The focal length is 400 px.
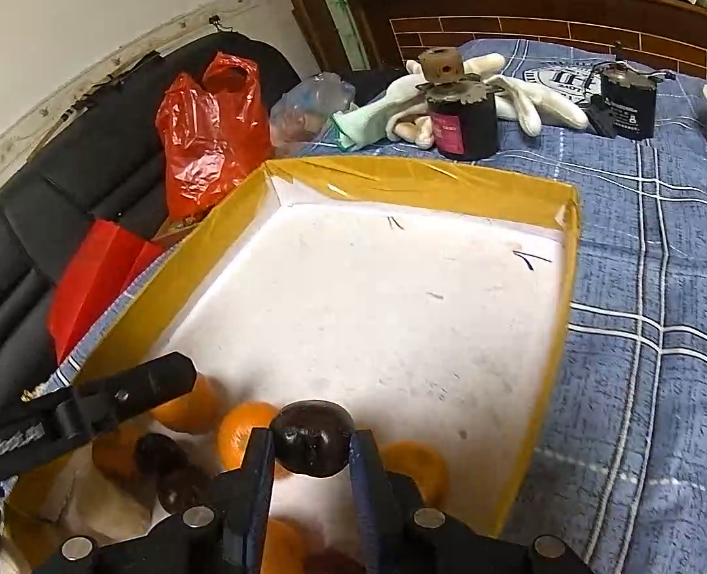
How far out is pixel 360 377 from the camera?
7.74 inches

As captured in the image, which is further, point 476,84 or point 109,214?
point 109,214

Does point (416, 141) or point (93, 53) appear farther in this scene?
point (93, 53)

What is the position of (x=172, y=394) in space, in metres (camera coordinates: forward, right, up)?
(0.149, -0.074, -0.043)

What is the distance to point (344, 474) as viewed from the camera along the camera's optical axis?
0.162 meters

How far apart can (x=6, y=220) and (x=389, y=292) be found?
101.6 cm

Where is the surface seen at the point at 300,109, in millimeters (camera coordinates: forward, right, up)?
(955, -123, 458)

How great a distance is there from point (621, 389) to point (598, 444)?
0.096 feet

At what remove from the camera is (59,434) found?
0.293 ft

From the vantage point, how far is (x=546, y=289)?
0.203 m

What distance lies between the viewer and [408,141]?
35.1 cm

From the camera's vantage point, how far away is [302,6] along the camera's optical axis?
4.115 ft

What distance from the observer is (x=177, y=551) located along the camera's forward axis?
56 millimetres

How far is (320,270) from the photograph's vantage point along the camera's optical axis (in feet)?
0.845

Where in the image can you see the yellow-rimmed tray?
(537, 406)

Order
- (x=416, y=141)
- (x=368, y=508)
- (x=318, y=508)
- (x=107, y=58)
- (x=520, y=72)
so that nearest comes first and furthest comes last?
(x=368, y=508) < (x=318, y=508) < (x=416, y=141) < (x=520, y=72) < (x=107, y=58)

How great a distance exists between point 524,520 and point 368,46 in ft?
4.782

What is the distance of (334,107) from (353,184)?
0.801 m
